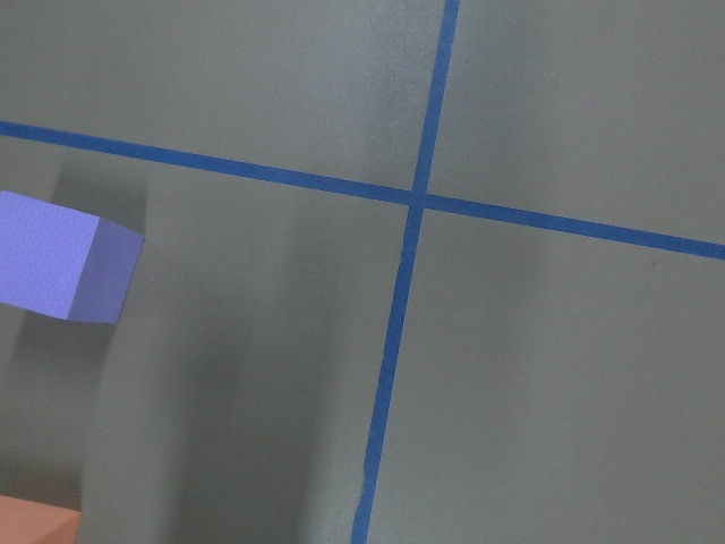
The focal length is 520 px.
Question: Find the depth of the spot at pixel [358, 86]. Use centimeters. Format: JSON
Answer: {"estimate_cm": 36.4}

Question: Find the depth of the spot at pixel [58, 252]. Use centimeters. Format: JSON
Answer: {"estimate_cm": 29.0}

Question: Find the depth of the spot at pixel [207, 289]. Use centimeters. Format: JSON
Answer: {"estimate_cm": 34.9}

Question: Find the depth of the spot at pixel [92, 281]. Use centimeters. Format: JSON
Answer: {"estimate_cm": 30.2}

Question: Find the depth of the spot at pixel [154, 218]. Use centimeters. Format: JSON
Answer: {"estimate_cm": 35.5}

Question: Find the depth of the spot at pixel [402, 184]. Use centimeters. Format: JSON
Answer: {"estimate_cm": 35.7}

